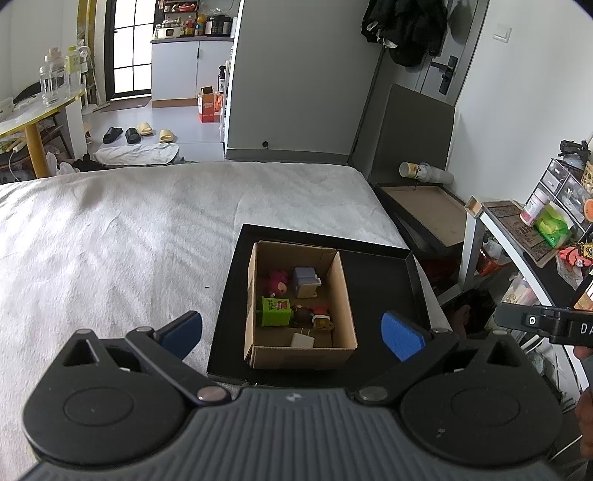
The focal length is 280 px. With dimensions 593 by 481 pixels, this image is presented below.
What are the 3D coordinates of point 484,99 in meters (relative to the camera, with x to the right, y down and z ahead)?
(0.884, -0.824, 0.980)

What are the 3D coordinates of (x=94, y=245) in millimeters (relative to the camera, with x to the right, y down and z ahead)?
(-501, -28, 442)

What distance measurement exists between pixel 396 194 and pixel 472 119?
0.70m

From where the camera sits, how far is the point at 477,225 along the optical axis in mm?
578

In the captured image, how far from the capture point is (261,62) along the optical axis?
1425 millimetres

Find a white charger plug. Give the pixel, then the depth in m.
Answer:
(302, 339), 0.400 m

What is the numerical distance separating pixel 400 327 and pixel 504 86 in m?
1.44

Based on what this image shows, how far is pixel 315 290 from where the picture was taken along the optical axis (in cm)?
47.5

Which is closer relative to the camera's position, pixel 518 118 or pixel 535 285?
pixel 535 285

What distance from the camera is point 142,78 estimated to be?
211.4cm

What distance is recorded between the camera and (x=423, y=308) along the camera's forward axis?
51.8cm

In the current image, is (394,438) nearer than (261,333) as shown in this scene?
Yes

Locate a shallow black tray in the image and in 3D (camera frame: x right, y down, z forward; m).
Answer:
[386, 274], at (0.161, 0.039, 0.582)

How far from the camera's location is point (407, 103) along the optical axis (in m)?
1.04

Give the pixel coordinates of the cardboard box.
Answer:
(343,292)

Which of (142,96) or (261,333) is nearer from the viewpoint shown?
(261,333)

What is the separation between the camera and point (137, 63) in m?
1.96

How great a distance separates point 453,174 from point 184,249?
55.68 inches

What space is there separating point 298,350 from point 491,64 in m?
1.55

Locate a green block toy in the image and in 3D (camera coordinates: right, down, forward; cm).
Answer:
[275, 312], at (-6.3, 8.7, 40.7)

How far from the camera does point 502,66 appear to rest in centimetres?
80.2

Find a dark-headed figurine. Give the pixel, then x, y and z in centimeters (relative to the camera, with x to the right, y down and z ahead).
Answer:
(315, 316), at (0.1, 10.0, 43.3)

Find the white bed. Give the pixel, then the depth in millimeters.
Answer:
(130, 229), 500 millimeters
